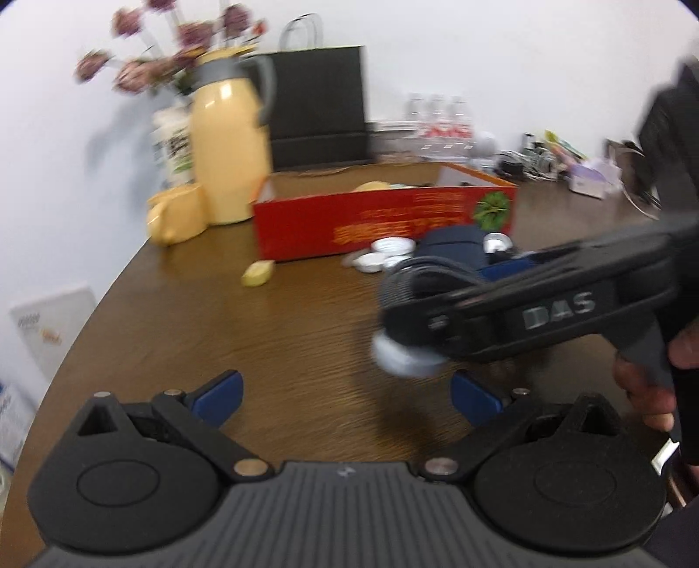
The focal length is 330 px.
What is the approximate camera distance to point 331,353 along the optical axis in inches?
8.97

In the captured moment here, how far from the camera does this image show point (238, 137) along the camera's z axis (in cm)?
47.2

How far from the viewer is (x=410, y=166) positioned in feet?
1.814

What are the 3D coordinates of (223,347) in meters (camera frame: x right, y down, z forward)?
(-0.097, 0.043, 0.239)

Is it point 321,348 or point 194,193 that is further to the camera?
point 194,193

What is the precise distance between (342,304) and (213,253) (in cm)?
23.1

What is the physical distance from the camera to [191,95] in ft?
1.714

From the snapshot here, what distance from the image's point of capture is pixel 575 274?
0.269ft

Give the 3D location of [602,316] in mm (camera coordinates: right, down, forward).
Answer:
(78, 8, 78)

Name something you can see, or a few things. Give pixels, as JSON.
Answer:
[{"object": "cable", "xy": [393, 289]}]

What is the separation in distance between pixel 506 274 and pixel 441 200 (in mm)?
182

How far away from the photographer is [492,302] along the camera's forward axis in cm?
10.2

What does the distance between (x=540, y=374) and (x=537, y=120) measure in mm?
1016

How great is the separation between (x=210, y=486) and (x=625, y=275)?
0.121 metres

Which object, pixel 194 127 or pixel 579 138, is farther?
pixel 579 138

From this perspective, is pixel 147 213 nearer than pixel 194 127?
No

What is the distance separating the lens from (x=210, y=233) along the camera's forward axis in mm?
497

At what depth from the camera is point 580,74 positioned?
0.769m
